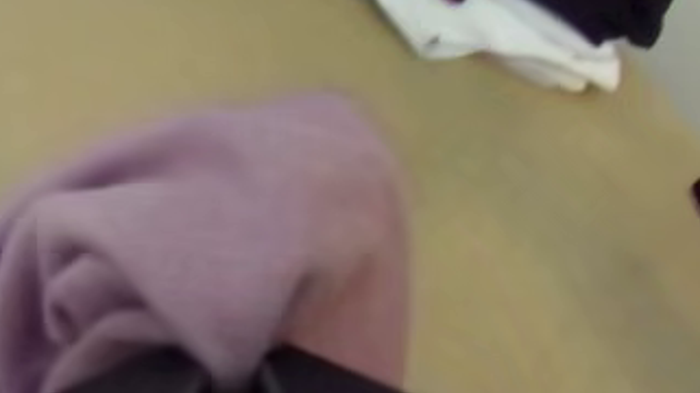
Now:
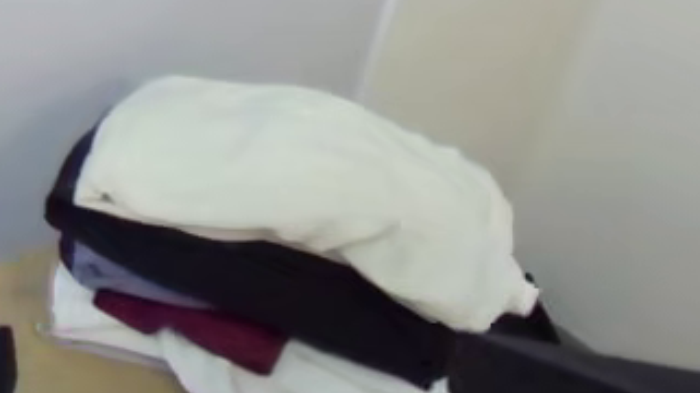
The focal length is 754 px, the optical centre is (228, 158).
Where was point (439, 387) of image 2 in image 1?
[607, 48]
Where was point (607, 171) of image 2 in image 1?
out of view
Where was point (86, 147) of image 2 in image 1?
out of view
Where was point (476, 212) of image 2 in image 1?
out of view
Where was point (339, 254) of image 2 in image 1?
out of view
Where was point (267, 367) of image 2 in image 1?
out of view
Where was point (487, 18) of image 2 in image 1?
out of view
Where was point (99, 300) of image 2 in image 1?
out of view
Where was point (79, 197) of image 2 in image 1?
out of view
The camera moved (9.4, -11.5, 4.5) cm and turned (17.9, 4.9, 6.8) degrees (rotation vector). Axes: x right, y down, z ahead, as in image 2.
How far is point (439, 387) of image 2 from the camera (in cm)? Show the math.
In image 1: (607, 48)
Lens distortion: too large to triangulate
Depth by eye ~ 52.6 cm
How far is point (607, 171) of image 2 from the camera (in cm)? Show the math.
In image 1: out of view, so can't triangulate
Depth by eye ~ 166.3 cm
